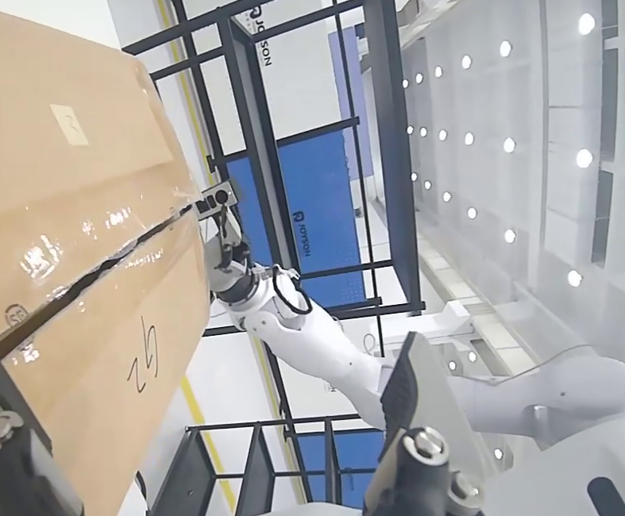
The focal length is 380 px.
Q1. Which object lies further away from the lens, pixel (566,174) or pixel (430,208)?
A1. pixel (430,208)

Q2. Pixel (488,203) to pixel (430,208), how far?
A2. around 75 cm

Q3. Is pixel (316,408) more in the foreground than pixel (484,55)?
A3. yes

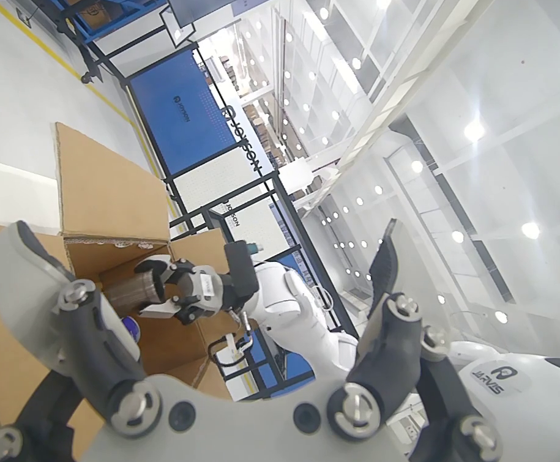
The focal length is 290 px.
Q4. Which object lies further away from the lens, pixel (66,25) or pixel (432,40)?
A4. pixel (432,40)

Q5. Pixel (136,461) to pixel (66,25), how far?
A5. around 310 cm

Q6. Is pixel (431,91) more in the foreground than pixel (344,134)?
A6. yes

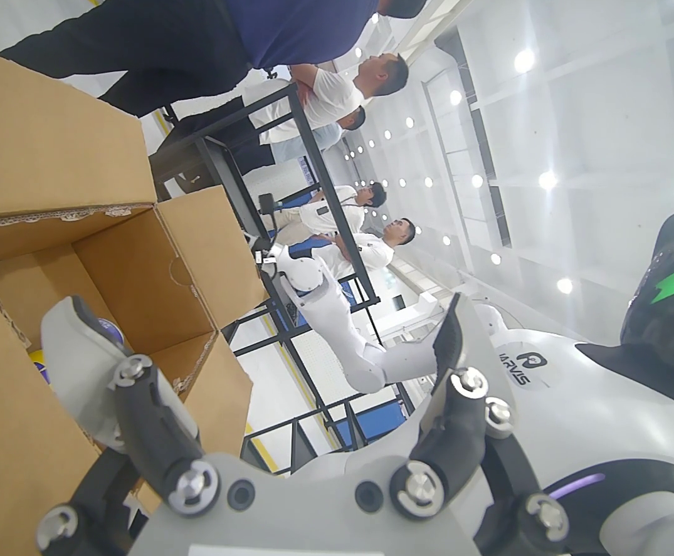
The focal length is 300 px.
Q7. Which object lies further away from the lens, pixel (306,194) or pixel (274,0)?
A7. pixel (306,194)

Q8. Pixel (251,455) to pixel (306,194), how far?
A8. around 235 cm

Q9. Is pixel (285,454) more in the foreground than pixel (251,455)?
A9. no

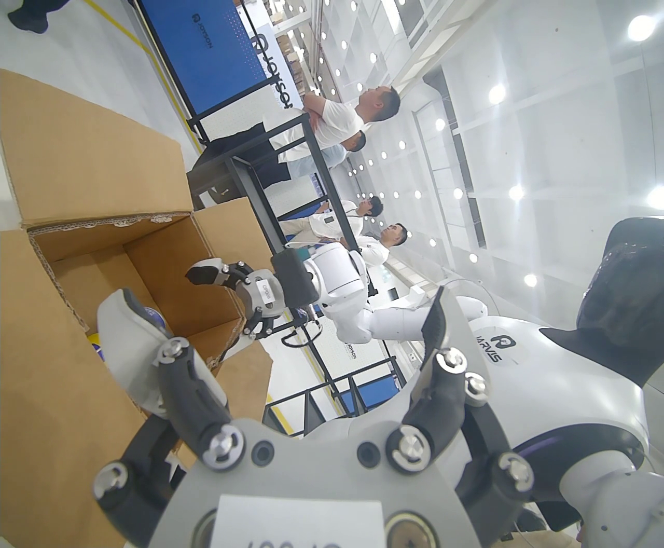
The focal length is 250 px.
Q10. Which object lies further away from the lens, pixel (428,254) or pixel (500,67)?
A10. pixel (428,254)

Q11. Pixel (540,241) to pixel (428,254), how far?
A11. around 251 cm

Q12. Is pixel (497,84) more in the foreground than pixel (247,381)?
A12. no

